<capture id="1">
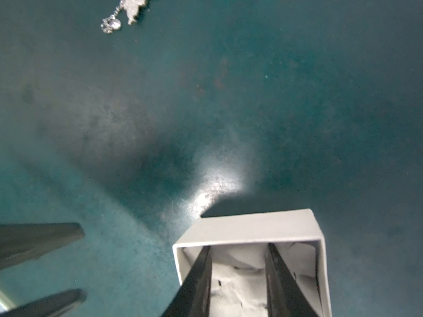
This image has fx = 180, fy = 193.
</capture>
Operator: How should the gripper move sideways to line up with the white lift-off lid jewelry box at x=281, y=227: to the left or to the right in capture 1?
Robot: right
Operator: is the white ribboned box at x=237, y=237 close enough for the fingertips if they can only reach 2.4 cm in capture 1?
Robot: Yes.
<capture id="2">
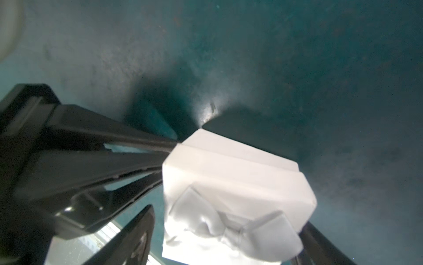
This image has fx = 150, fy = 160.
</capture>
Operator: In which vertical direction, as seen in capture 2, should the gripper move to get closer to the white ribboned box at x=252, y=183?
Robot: up
